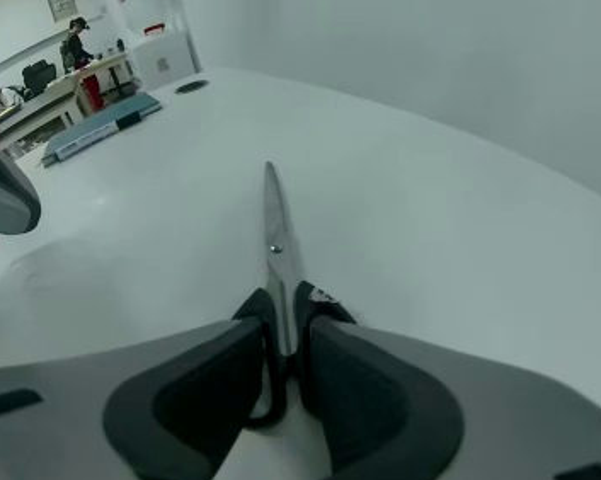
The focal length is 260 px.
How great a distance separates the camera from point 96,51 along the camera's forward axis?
121.33 inches

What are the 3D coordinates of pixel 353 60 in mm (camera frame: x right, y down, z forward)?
(116, -369, 452)

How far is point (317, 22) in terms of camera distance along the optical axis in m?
0.45

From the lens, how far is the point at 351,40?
42.1cm

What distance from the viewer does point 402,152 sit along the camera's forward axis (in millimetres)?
198

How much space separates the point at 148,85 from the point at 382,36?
3.820ft

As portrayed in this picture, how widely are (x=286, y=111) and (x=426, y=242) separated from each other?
0.22 metres

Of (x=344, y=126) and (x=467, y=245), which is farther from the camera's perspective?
(x=344, y=126)

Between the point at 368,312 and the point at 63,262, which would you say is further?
the point at 63,262

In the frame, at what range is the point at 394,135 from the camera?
21.7 cm

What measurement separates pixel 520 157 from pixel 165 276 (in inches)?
11.34

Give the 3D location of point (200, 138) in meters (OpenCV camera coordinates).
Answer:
(-0.110, -0.108, 0.253)

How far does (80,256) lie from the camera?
6.29 inches

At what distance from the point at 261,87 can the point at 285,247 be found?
30.4 cm

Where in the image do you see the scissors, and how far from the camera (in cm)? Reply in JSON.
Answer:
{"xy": [273, 232], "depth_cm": 15.6}

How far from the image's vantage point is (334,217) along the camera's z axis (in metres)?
0.16

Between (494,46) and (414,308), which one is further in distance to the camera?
(494,46)

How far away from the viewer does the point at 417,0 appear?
11.17 inches
